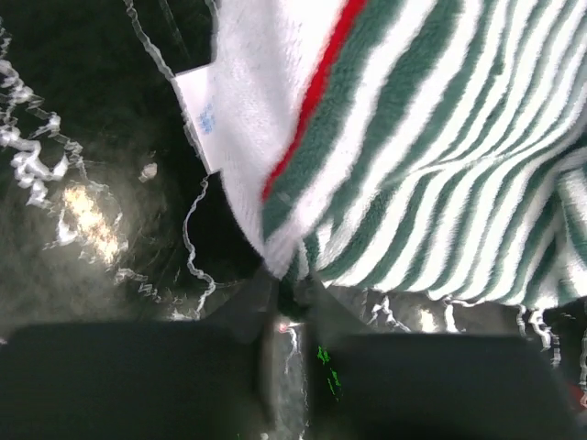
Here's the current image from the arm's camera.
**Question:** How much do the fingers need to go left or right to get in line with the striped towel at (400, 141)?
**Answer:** 44 millimeters right

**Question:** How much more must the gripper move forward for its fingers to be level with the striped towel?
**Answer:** Roughly 37 millimeters

